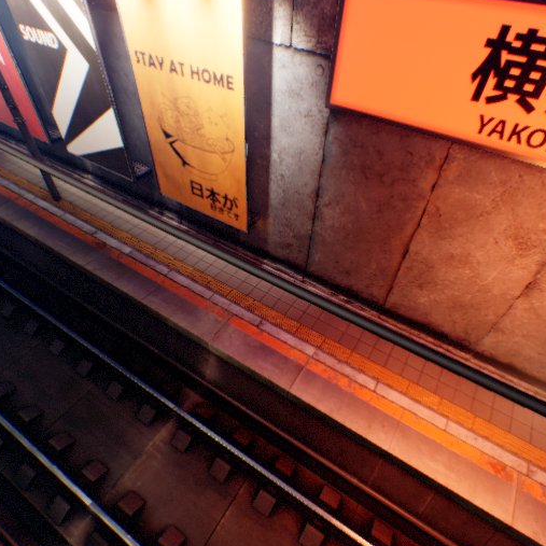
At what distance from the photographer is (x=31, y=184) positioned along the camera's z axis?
11213 mm

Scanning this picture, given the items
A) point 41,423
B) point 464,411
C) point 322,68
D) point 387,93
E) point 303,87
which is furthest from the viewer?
point 41,423

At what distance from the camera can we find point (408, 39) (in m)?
4.52

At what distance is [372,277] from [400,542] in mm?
4905

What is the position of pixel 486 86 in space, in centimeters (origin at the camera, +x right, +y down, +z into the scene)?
(270, -235, 435)

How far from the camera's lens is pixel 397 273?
699 cm

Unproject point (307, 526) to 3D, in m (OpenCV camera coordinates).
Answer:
(0.61, 4.46, 5.95)

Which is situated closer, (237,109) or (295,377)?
(237,109)

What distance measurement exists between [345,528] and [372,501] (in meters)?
1.03

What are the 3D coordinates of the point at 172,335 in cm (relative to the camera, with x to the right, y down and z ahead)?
(-235, 148, 813)

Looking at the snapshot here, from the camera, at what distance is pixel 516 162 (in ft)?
15.6

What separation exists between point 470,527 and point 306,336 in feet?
14.2

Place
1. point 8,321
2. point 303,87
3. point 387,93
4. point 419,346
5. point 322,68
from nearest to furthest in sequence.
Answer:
point 419,346, point 387,93, point 322,68, point 303,87, point 8,321

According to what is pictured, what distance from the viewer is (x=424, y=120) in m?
4.96

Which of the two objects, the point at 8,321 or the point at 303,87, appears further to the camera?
the point at 8,321

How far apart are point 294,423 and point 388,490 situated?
2.08 meters

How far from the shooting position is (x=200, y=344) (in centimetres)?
763

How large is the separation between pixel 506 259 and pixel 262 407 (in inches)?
213

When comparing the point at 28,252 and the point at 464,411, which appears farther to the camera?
the point at 28,252

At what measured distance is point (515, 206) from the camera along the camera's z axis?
5088mm

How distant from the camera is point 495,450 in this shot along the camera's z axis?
5914mm

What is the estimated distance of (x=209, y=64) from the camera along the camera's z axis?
578 centimetres

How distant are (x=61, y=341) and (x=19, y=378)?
1.10 meters
